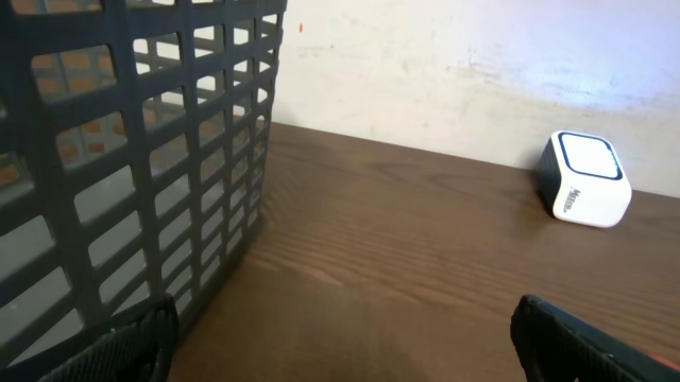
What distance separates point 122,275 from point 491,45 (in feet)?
1.772

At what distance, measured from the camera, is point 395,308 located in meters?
0.305

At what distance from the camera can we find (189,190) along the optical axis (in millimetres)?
185

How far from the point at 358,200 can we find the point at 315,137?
7.57 inches

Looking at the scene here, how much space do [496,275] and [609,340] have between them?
1.026 ft

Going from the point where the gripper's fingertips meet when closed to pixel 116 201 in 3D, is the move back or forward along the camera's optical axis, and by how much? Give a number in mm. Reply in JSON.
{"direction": "forward", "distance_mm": 47}

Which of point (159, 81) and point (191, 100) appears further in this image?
point (191, 100)

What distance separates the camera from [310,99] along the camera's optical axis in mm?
606

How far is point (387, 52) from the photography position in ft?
1.782

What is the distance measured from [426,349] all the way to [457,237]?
0.163m

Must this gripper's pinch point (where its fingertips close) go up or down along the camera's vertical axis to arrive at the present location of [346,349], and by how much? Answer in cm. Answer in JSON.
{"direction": "down", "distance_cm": 8.9}

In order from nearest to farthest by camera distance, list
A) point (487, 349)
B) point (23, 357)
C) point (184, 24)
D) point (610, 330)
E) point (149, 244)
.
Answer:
1. point (23, 357)
2. point (184, 24)
3. point (149, 244)
4. point (487, 349)
5. point (610, 330)

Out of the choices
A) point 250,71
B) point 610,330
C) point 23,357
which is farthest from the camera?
point 610,330

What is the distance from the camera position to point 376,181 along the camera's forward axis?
489mm

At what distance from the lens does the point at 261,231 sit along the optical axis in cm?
37.2

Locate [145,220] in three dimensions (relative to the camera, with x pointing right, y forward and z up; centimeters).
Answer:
(-8.9, 15.4, -1.3)

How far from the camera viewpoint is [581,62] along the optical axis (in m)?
0.496

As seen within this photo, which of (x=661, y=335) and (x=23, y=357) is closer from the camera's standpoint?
(x=23, y=357)

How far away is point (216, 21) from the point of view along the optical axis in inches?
6.46

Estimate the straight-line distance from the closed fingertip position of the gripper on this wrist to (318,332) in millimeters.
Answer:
199

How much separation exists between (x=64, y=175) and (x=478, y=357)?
11.50 inches

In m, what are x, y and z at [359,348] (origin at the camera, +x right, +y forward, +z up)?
(0.013, 0.268, -0.122)

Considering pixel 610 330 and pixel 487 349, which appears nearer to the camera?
pixel 487 349

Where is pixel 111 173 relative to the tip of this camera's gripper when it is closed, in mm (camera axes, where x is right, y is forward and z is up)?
(-85, 31, 40)

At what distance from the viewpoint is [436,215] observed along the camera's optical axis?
436mm

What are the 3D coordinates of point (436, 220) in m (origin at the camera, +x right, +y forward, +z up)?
(0.116, 0.427, -0.035)

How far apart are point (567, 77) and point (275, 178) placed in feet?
1.491
